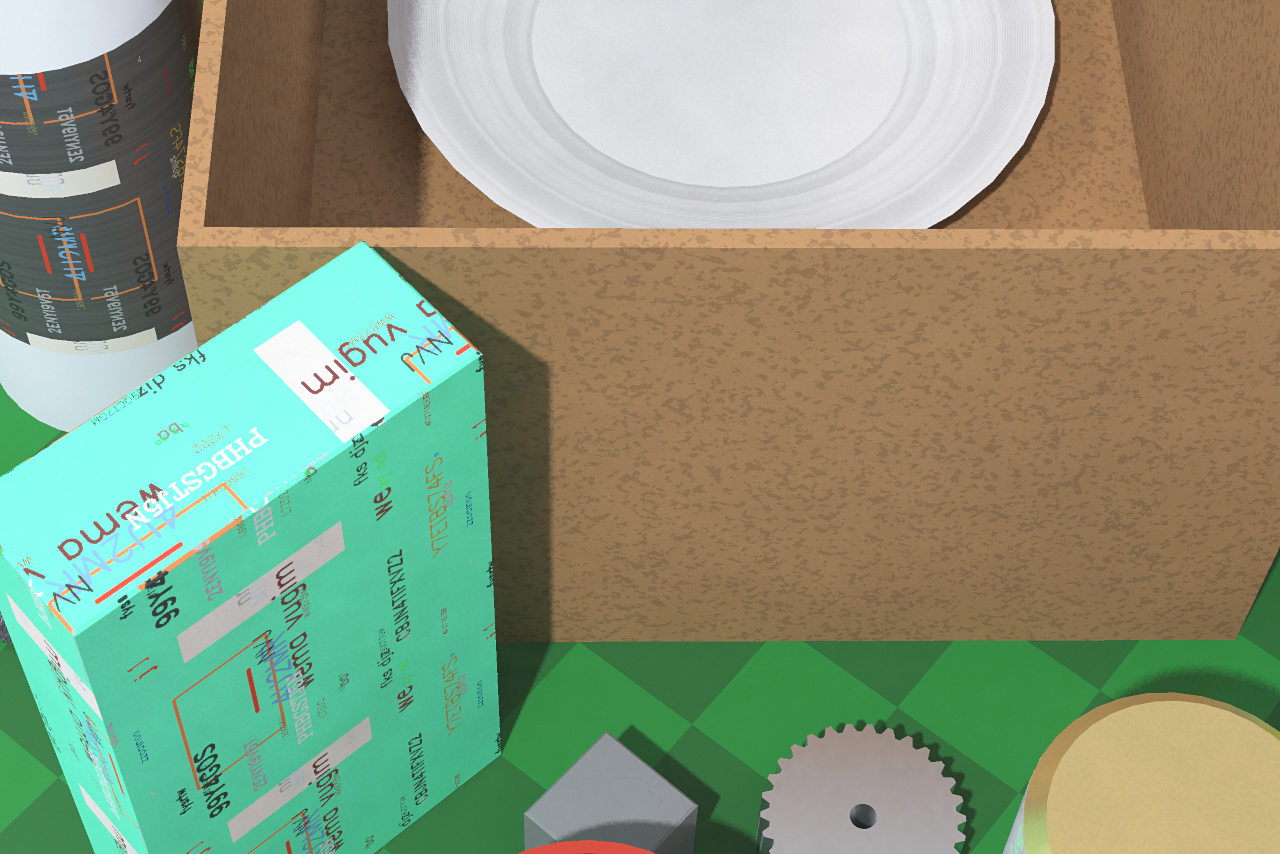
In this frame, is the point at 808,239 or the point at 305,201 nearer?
the point at 808,239

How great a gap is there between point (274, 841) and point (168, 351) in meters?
0.154

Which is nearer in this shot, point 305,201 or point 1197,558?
point 1197,558

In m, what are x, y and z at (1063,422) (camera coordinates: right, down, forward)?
(0.098, -0.001, 0.563)

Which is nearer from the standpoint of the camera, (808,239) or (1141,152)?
(808,239)

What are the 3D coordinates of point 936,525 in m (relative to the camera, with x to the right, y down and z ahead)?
(0.073, 0.024, 0.600)

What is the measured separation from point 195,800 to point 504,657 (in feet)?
0.452

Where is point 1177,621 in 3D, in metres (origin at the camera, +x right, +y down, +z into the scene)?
(0.142, 0.051, 0.643)

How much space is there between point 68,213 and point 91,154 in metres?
0.021

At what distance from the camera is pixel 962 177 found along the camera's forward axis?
0.713 m

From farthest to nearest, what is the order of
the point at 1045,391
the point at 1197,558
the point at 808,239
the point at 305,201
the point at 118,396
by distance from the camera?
the point at 305,201, the point at 118,396, the point at 1197,558, the point at 1045,391, the point at 808,239

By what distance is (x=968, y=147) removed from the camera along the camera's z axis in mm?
722

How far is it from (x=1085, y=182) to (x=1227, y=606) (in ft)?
0.515

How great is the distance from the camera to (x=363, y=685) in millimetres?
541

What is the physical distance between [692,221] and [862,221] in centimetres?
4.9

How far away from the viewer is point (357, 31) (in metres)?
0.761

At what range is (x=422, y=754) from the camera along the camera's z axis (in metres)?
0.590

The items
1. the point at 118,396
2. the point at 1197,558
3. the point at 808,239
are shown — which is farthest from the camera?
the point at 118,396

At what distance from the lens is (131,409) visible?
468 mm

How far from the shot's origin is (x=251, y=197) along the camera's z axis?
584 mm

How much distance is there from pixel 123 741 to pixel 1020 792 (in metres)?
0.249

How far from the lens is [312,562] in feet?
1.595

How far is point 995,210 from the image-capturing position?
0.728m
